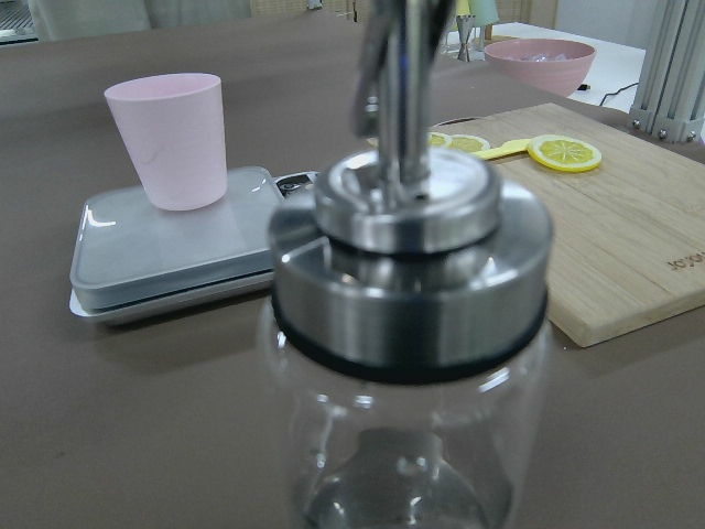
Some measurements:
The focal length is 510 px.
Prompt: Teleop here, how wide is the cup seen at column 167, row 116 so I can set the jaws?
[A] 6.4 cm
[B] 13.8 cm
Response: A

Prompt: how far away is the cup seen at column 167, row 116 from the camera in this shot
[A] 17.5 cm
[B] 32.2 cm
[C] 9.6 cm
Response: B

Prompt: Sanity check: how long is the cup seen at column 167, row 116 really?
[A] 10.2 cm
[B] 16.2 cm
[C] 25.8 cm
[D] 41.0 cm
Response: A

